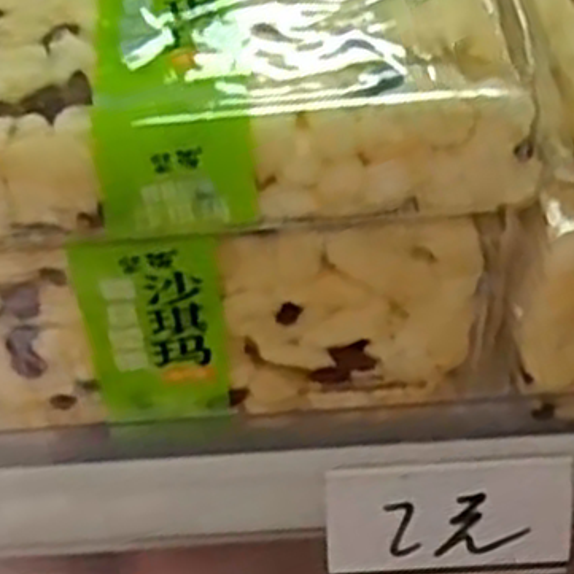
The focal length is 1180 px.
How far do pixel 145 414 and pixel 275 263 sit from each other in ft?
0.213

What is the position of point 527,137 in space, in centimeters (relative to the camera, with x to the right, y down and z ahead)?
(5.2, -3.2, 26.1)

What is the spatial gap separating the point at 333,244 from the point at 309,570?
11.2 centimetres

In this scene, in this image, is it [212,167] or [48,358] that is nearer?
[212,167]

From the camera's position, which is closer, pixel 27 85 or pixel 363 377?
pixel 27 85

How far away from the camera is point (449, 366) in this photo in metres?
0.322

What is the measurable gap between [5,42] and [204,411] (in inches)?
4.35

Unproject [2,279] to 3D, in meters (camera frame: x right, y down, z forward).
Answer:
(-0.069, -0.002, 0.282)

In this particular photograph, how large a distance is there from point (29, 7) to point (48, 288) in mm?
70

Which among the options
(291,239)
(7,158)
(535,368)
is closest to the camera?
(7,158)

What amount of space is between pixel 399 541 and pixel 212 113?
0.148 m

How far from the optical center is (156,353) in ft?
0.994

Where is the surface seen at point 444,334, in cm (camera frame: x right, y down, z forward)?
(4.1, 1.3, 31.3)

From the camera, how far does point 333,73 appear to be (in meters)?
0.264

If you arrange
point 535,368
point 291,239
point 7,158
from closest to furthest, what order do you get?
point 7,158, point 291,239, point 535,368

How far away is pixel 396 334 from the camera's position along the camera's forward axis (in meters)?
0.311

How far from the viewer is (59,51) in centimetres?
27.8

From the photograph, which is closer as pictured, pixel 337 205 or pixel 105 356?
pixel 337 205

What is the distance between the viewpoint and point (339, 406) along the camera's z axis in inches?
12.83

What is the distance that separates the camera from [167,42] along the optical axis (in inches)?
10.93

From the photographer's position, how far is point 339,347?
314 millimetres

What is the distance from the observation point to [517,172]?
0.267 metres
